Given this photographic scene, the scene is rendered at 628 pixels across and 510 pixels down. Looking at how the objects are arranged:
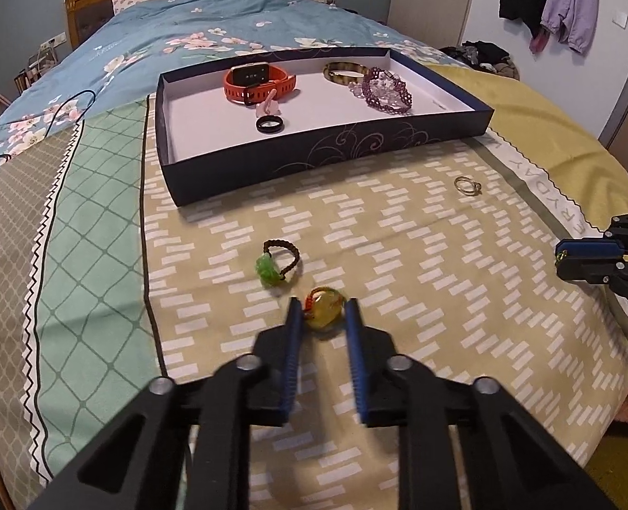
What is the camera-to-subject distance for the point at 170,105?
0.795 feet

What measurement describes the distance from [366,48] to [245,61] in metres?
0.16

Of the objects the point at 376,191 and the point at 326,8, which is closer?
the point at 376,191

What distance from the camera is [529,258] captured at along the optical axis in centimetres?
15.8

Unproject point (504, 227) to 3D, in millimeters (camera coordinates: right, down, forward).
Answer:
(135, -18, 174)

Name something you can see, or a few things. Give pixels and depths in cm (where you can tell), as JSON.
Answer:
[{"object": "green-stone ring", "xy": [274, 263]}, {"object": "navy tray", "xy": [319, 153], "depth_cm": 18.3}, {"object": "amber ring", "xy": [325, 312]}]

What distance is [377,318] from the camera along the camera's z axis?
0.13m

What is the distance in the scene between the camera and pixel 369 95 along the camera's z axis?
0.26 metres

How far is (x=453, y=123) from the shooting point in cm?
21.4

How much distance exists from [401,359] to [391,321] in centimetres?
5.4

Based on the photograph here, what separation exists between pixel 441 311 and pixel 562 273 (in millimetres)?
108

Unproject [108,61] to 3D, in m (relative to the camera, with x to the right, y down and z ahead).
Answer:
(-0.626, -0.560, 0.556)

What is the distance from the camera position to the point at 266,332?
0.330 feet

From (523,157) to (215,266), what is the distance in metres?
0.31

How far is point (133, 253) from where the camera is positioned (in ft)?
0.47

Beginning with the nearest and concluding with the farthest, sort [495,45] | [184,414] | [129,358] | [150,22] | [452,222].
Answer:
1. [184,414]
2. [129,358]
3. [452,222]
4. [150,22]
5. [495,45]

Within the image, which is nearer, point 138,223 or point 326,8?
point 138,223

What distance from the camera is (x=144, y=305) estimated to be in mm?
125
